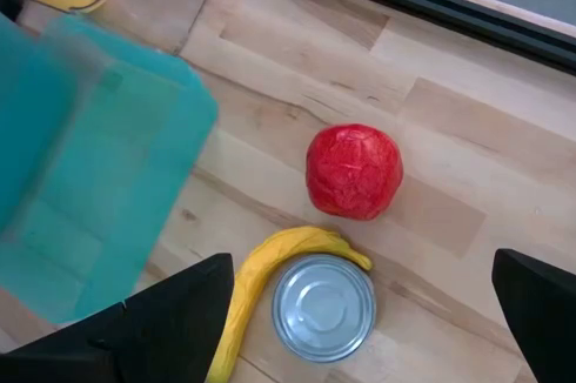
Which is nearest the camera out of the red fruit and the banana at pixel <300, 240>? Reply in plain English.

Between the red fruit and the banana at pixel <300, 240>, the one more in the foreground is the red fruit.

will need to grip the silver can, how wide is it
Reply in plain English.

From the image, the width of the silver can is estimated at 8.5 cm.

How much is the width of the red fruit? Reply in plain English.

The red fruit measures 7.3 cm across.

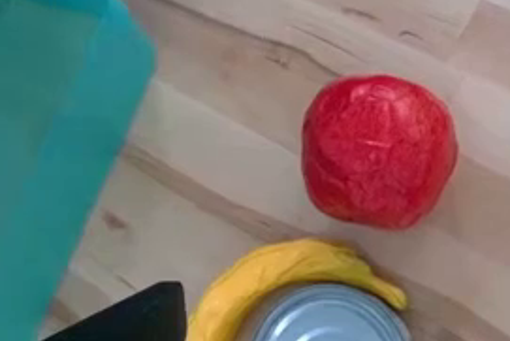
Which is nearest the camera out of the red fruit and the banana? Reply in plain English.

Between the red fruit and the banana, the one more in the foreground is the red fruit.

